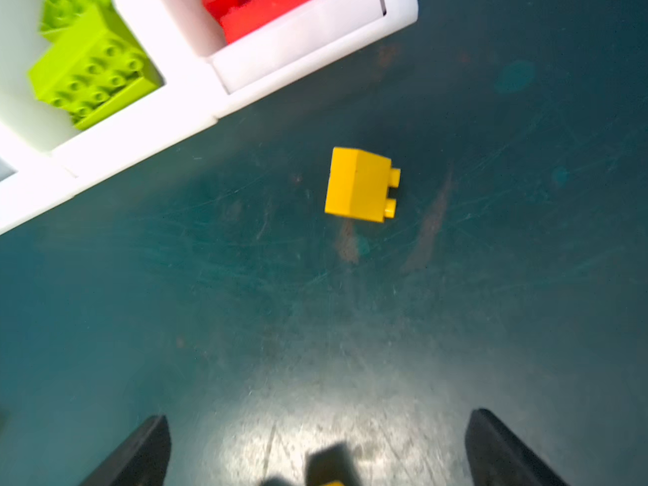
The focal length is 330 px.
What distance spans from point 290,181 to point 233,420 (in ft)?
0.50

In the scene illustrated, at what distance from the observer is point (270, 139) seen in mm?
217

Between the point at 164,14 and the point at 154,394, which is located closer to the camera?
the point at 164,14

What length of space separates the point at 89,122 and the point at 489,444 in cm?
27.9

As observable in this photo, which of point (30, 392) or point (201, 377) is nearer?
point (201, 377)

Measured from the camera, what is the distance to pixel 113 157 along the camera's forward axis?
20.8cm

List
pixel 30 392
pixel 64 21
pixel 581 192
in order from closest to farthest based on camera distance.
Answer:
pixel 581 192 < pixel 64 21 < pixel 30 392

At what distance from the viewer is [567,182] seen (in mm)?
180

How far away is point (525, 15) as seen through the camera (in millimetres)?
187

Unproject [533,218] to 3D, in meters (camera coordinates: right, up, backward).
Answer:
(0.108, 0.012, -0.183)

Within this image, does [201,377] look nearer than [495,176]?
No

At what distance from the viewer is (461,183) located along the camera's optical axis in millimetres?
191

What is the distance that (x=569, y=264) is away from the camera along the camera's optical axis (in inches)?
7.03

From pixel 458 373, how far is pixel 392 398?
0.04 meters

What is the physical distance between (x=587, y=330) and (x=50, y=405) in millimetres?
372

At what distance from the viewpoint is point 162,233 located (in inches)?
9.20

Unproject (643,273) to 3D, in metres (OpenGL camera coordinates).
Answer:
(0.153, -0.014, -0.172)

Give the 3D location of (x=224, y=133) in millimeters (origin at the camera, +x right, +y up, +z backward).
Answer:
(-68, 69, -225)

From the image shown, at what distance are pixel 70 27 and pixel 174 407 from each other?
0.25 m

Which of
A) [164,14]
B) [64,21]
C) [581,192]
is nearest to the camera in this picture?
[164,14]

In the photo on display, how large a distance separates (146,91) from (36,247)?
0.16m

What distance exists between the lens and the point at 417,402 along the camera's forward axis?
0.19m

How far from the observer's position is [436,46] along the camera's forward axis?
19.6cm
